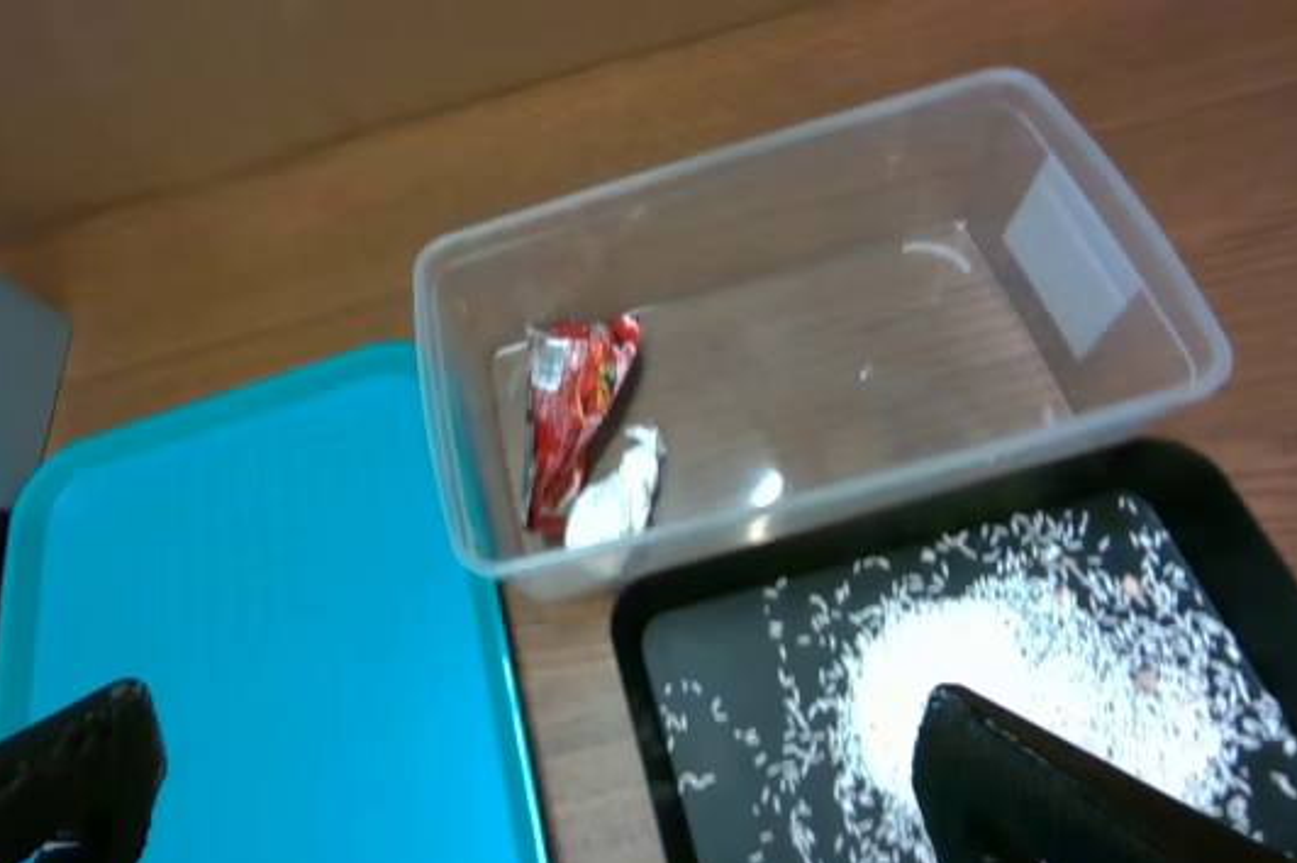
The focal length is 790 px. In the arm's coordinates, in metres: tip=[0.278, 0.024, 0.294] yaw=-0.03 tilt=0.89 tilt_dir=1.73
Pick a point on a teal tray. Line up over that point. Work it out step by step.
Teal tray: at (235, 571)
Spot straight below the gripper: (676, 784)
Gap right in the picture ≈ -0.248 m
Gap up in the picture ≈ 0.113 m
Picture right, in the arm's axes = (cos(yaw), sin(yaw)) = (cos(-0.03), sin(-0.03)) = (1.000, -0.030)
Picture up, in the arm's axes = (-sin(yaw), cos(yaw)) = (0.030, 1.000)
Move = gap right × picture right + gap up × picture up = -0.248 × (1.000, -0.030) + 0.113 × (0.030, 1.000) = (-0.245, 0.120) m
Goal = tip + move = (0.278, 0.024) + (-0.245, 0.120) = (0.033, 0.144) m
Distance to move = √((-0.245)² + 0.120²) = 0.273 m
Lined up before moving (within 0.02 m)? 0.273 ≥ 0.02, so no
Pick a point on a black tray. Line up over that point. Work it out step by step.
Black tray: at (1156, 471)
Spot straight below the gripper: (676, 784)
Gap right in the picture ≈ 0.222 m
Gap up in the picture ≈ 0.129 m
Picture right, in the arm's axes = (cos(yaw), sin(yaw)) = (cos(-0.03), sin(-0.03)) = (1.000, -0.030)
Picture up, in the arm's axes = (-sin(yaw), cos(yaw)) = (0.030, 1.000)
Move = gap right × picture right + gap up × picture up = 0.222 × (1.000, -0.030) + 0.129 × (0.030, 1.000) = (0.226, 0.122) m
Goal = tip + move = (0.278, 0.024) + (0.226, 0.122) = (0.504, 0.146) m
Distance to move = √(0.226² + 0.122²) = 0.257 m
Lined up before moving (within 0.02 m)? 0.257 ≥ 0.02, so no
